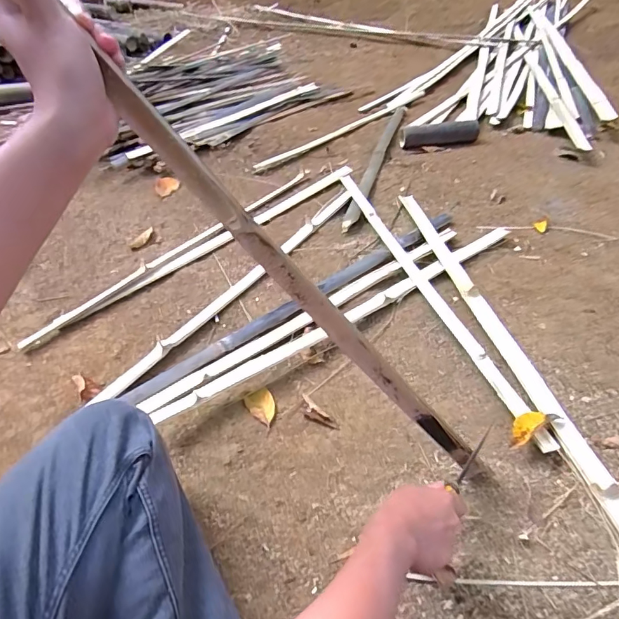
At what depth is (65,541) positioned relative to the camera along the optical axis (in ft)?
1.44

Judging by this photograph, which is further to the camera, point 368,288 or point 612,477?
point 368,288

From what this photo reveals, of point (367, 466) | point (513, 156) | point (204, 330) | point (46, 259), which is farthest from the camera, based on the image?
point (513, 156)

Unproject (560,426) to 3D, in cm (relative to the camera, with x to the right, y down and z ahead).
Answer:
(39.0, 18.1, 68.7)

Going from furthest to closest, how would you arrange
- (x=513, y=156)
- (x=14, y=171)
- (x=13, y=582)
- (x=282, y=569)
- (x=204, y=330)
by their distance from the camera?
(x=513, y=156), (x=204, y=330), (x=282, y=569), (x=13, y=582), (x=14, y=171)

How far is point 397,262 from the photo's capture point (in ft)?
3.37

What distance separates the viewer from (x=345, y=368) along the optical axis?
828 millimetres

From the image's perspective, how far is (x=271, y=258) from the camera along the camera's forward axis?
454mm

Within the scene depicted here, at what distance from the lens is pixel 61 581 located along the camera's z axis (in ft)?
1.38

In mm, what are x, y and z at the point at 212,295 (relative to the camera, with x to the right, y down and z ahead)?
(-224, -33, 1023)

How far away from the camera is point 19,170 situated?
322 mm

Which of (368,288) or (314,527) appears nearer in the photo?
(314,527)

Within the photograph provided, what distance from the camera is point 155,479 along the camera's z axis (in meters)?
0.52

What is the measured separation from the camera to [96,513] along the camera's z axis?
1.527 ft

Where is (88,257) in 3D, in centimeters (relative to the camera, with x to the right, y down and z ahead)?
(-59.2, -13.9, 118.4)

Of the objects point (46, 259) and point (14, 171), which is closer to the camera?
point (14, 171)

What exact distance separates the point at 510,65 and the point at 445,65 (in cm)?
31.1

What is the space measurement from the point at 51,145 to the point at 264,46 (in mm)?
2258

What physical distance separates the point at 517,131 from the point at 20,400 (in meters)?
1.73

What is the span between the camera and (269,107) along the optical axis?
1807 mm

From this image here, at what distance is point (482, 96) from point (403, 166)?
2.542 feet

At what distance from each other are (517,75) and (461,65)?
321 millimetres

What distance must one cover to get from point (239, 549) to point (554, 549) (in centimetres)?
41.7
